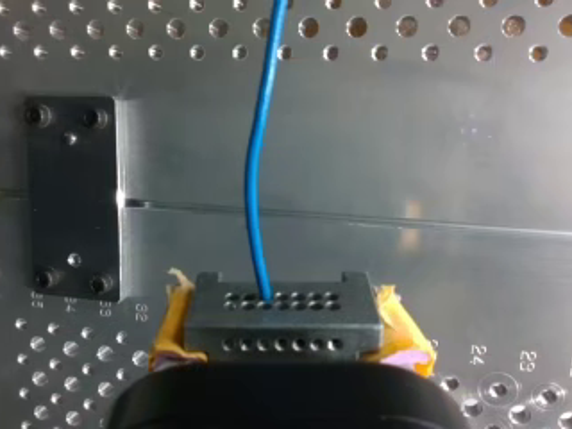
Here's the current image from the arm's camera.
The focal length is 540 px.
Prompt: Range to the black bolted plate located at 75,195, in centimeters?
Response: Depth: 26.4 centimeters.

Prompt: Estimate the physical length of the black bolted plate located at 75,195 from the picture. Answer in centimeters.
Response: 9.8 centimeters.

